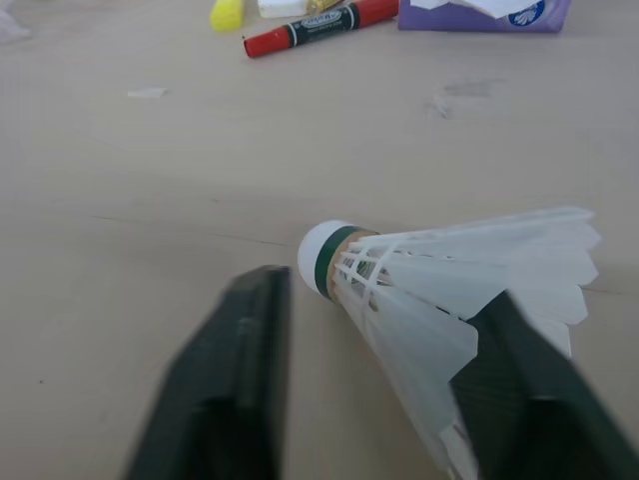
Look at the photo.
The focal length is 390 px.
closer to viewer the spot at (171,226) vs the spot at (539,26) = The spot at (171,226).
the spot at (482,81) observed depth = 25.0 cm.
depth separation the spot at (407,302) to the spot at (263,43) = 21.4 cm.
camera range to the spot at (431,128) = 21.0 cm.
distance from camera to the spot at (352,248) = 11.5 cm.
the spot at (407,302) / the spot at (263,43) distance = 27.8 cm.
